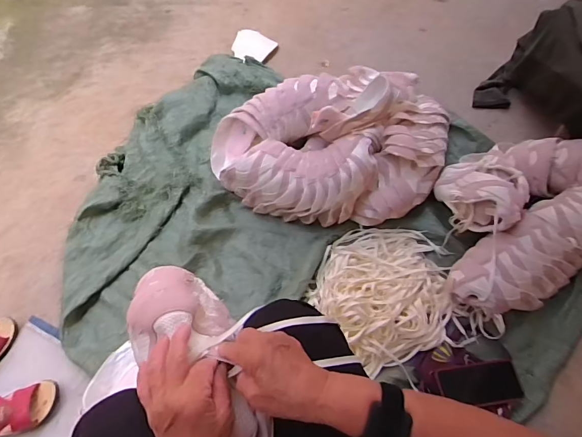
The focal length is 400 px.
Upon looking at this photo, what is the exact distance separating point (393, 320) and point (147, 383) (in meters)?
0.631

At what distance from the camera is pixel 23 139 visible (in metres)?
1.248

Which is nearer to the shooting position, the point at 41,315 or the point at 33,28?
the point at 41,315

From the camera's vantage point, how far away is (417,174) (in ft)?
3.152

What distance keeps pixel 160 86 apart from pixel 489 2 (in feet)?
3.715

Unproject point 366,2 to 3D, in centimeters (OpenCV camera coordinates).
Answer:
(25.3, -71.7, 133.0)

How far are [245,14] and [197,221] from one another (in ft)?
2.974

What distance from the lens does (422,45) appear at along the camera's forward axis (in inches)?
51.34

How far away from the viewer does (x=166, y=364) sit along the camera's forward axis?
392 millimetres

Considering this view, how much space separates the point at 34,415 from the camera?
842 millimetres

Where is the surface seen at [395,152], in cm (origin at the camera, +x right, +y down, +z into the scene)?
(25.4, -15.8, 96.0)

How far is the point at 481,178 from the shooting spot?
0.913m

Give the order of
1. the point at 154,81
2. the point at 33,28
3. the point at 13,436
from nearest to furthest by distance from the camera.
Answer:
1. the point at 13,436
2. the point at 154,81
3. the point at 33,28

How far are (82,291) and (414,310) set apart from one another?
78.6 cm

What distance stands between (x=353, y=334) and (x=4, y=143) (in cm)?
116.7

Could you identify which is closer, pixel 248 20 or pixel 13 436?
pixel 13 436

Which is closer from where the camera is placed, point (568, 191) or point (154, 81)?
point (568, 191)

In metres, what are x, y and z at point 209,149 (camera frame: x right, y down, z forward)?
(-0.237, -0.200, 1.181)

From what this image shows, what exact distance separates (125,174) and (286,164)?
1.598 feet

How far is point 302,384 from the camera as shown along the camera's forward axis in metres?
0.358

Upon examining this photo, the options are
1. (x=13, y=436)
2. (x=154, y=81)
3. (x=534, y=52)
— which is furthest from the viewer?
(x=154, y=81)

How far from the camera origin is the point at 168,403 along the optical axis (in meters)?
0.356

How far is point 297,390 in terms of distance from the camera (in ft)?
1.159
